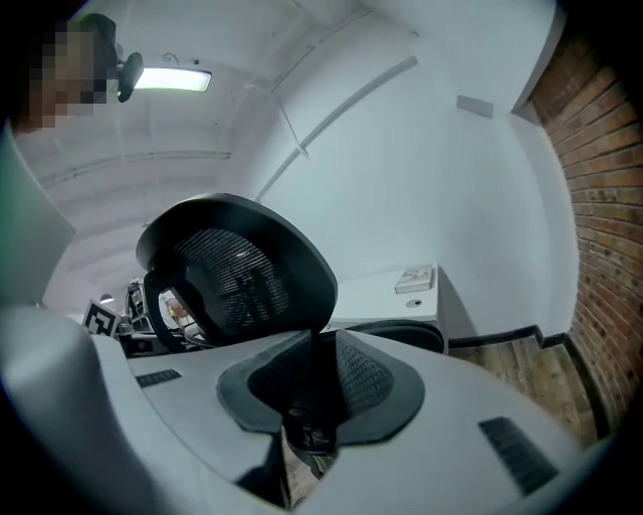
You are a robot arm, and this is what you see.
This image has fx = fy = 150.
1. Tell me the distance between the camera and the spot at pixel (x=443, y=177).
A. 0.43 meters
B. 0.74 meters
B
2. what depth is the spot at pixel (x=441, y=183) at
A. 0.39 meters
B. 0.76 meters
B
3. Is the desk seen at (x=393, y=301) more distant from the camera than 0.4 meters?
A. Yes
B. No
A
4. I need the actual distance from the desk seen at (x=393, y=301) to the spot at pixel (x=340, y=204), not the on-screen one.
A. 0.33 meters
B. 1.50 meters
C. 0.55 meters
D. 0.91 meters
D
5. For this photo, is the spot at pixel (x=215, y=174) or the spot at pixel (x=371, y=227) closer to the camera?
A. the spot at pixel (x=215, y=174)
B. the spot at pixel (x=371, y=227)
B
